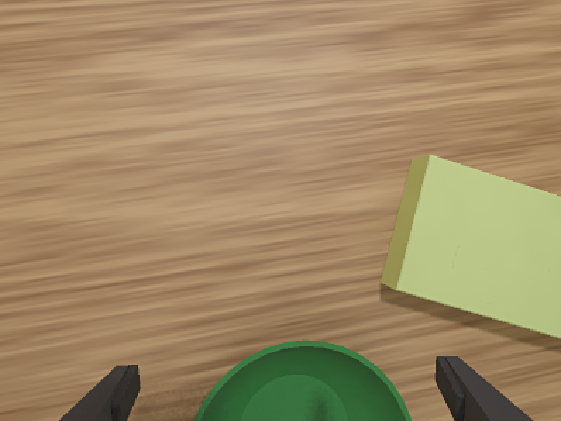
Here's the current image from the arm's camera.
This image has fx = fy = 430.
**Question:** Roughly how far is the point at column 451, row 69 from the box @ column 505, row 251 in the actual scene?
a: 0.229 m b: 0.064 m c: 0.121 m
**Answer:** c: 0.121 m

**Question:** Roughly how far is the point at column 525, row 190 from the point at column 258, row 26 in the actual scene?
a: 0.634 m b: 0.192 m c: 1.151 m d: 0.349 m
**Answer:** b: 0.192 m

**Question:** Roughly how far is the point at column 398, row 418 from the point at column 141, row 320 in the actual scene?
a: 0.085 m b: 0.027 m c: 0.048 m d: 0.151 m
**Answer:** d: 0.151 m

